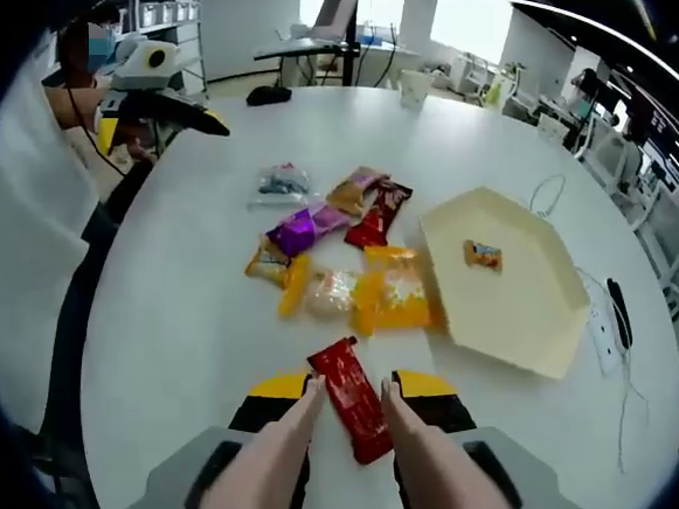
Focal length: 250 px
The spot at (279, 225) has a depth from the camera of 21 cm.
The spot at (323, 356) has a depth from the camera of 15 cm.
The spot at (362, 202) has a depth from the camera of 24 cm.
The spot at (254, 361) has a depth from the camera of 16 cm.
